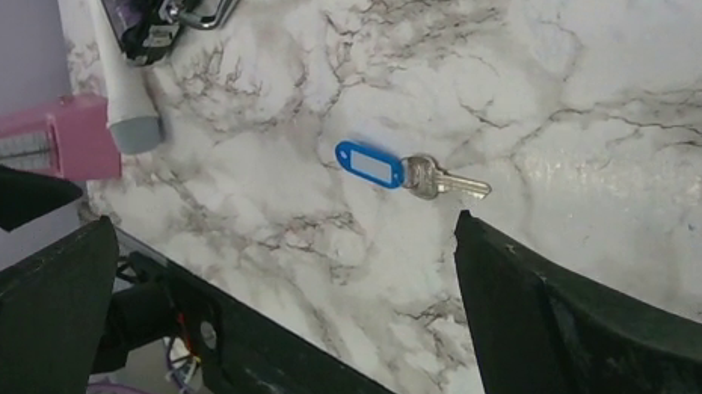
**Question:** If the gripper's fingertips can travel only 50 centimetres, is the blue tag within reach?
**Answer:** Yes.

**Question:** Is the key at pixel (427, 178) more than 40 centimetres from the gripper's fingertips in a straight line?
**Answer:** No.

